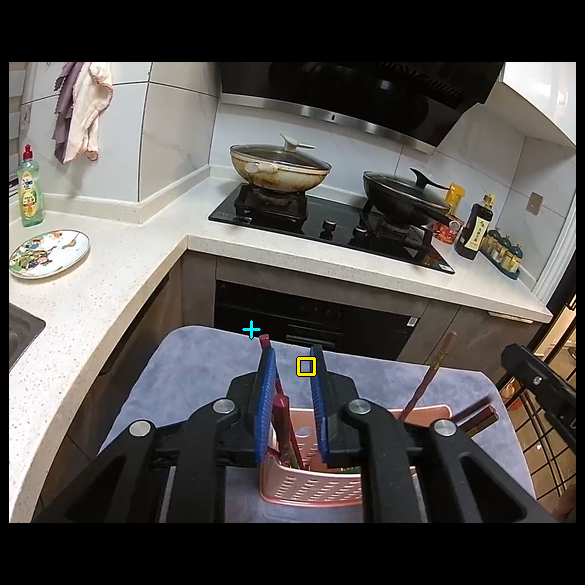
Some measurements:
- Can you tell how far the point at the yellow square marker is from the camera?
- 46.0 centimetres.
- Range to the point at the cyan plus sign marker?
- 80.7 centimetres.
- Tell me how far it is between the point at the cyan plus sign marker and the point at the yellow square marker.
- 37.6 centimetres.
